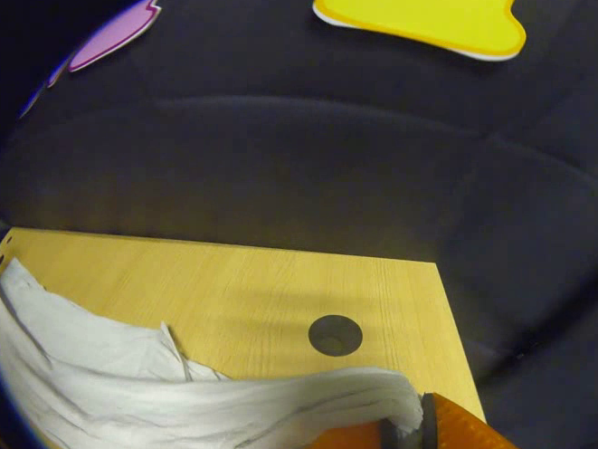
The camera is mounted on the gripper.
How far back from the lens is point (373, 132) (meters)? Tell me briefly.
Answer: The estimated depth of point (373, 132) from the camera is 0.225 meters.
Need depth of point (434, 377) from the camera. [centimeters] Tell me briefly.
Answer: In this image, the depth of point (434, 377) is roughly 17.1 centimeters.
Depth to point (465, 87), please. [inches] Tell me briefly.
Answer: The depth of point (465, 87) is 6.8 inches.
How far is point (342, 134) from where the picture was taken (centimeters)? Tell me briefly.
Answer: The z-distance from the camera to point (342, 134) is 23.2 centimeters.
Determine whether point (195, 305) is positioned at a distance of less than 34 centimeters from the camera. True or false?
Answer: true
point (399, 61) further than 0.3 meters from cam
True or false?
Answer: false
